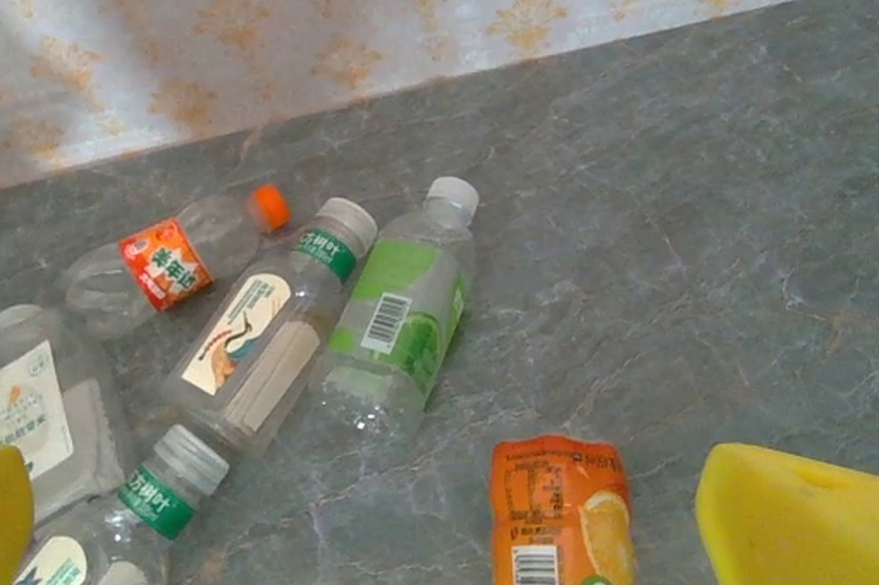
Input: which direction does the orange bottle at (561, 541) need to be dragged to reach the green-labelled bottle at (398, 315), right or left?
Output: left
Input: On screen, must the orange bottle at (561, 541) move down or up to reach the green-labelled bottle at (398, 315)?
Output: up
